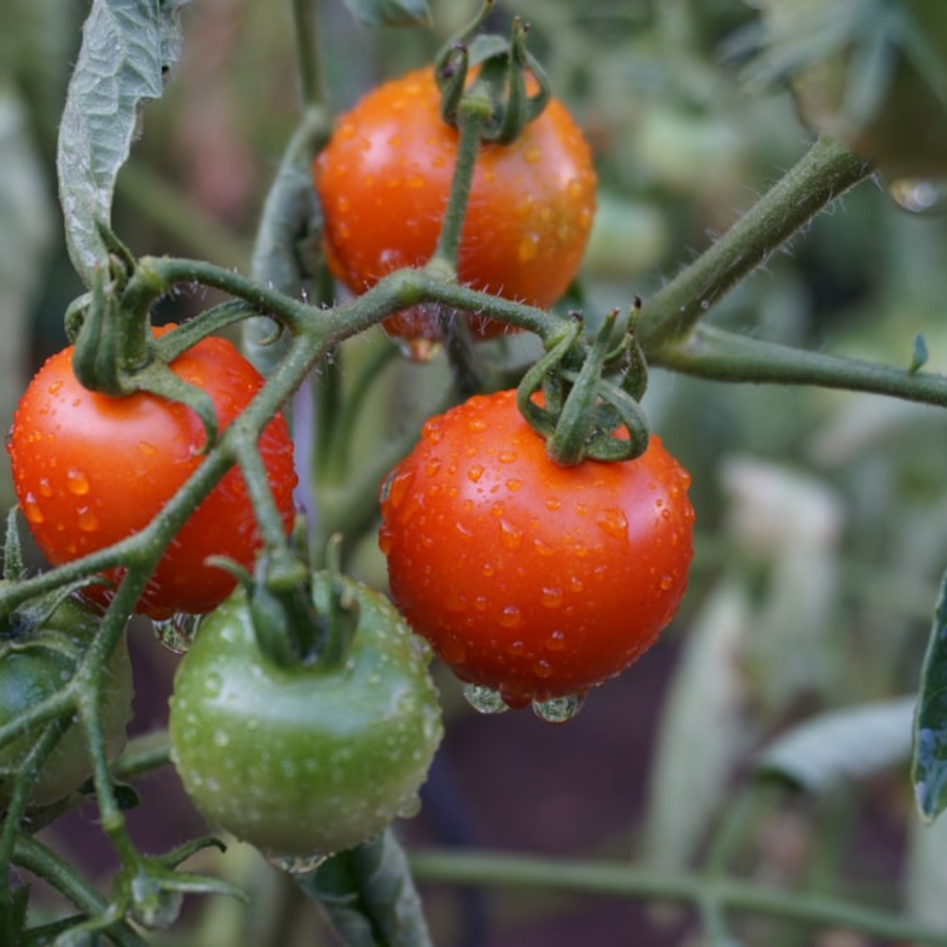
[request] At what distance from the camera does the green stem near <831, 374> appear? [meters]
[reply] about 0.228 meters
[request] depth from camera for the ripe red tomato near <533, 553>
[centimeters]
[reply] about 20.6 centimeters
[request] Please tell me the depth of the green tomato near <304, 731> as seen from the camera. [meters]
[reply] about 0.189 meters
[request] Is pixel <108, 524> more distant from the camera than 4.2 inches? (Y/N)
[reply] Y
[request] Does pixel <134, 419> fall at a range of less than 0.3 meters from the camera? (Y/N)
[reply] Y
